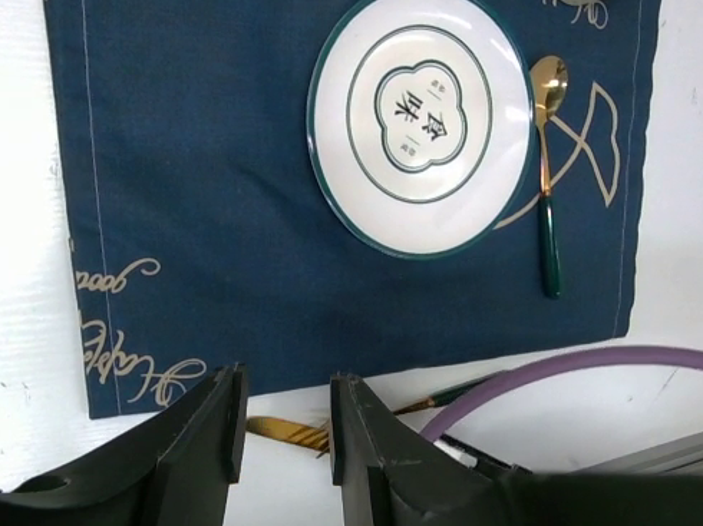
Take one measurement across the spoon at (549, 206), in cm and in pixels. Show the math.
Physical size ≈ 18.3 cm
Edges: (549, 56), (549, 295)
Size in pixels = 295 - 56 = 239 px
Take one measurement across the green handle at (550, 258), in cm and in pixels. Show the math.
Physical size ≈ 8.2 cm
Edges: (547, 195), (552, 296)
Size in pixels = sqrt((552 - 547)^2 + (296 - 195)^2) = 101 px
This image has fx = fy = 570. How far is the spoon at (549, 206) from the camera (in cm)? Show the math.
Distance = focal length * physical size / size in pixels = 570 * 18.3 / 239 = 43.6 cm
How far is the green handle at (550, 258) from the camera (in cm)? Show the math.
Distance = focal length * physical size / size in pixels = 570 * 8.2 / 101 = 46.3 cm
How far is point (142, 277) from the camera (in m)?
0.341
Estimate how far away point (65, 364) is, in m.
0.337
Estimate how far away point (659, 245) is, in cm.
51.0
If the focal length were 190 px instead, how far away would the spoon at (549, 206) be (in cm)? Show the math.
Distance = focal length * physical size / size in pixels = 190 * 18.3 / 239 = 14.5 cm
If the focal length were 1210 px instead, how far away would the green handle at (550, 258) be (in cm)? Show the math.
Distance = focal length * physical size / size in pixels = 1210 * 8.2 / 101 = 98.2 cm
